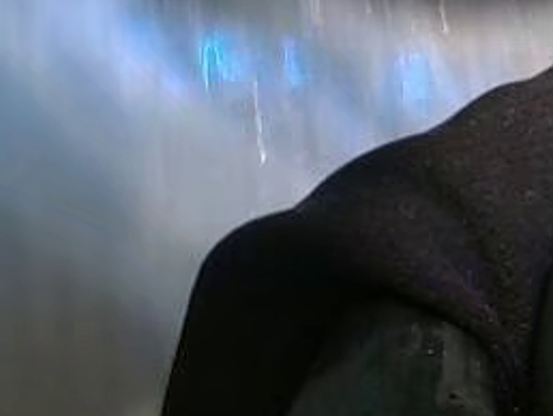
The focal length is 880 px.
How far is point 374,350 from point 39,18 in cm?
14.6

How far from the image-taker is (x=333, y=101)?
0.20m

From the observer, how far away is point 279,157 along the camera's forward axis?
0.20m

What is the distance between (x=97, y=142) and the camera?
0.20m

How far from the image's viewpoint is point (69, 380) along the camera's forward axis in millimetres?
209

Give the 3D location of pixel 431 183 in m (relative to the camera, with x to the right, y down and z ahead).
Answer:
(0.014, -0.002, 0.075)

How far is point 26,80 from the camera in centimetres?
19.2

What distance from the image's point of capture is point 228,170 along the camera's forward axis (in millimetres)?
206

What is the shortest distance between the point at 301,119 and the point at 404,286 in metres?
0.14

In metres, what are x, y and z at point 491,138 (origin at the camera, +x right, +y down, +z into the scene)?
(0.020, -0.007, 0.080)

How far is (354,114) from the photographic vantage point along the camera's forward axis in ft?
0.67

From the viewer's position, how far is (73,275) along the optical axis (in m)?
0.20

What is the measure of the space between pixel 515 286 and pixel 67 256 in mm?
147

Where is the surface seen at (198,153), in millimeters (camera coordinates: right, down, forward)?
(-17, -13, 204)

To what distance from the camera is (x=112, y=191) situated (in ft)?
0.66

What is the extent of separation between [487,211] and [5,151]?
141 mm
